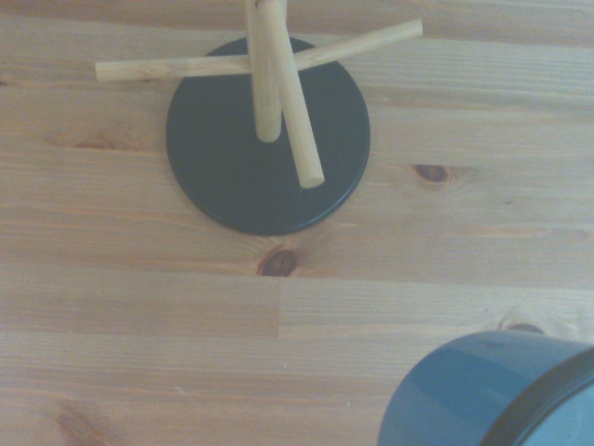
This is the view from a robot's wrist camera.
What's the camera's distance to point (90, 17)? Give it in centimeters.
It's 45.1 centimeters away.
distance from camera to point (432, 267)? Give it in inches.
Somewhere near 16.9 inches.
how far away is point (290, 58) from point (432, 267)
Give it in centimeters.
approx 25.2 centimeters
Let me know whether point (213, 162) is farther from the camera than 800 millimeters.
no
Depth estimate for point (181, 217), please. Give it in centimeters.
It's roughly 42.8 centimeters from the lens.
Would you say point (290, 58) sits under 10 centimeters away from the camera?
no
